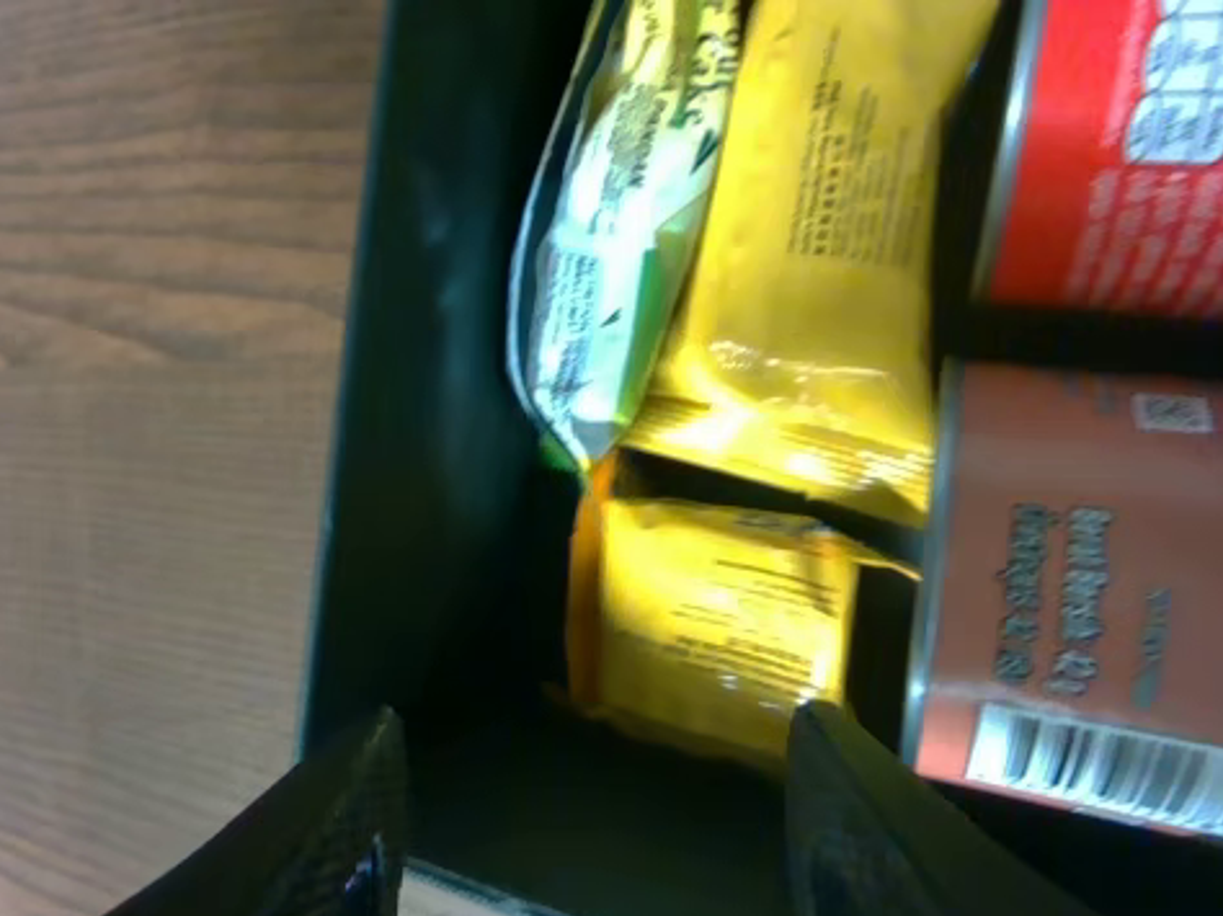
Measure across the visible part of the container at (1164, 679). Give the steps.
Real span ~ 5.8 cm
Edge pixels: (1160, 828), (1194, 383)
Span in the image = sqrt((1194 - 1160)**2 + (828 - 383)**2) = 446 px
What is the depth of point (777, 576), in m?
0.151
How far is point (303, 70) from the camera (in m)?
0.232
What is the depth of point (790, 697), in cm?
14.9
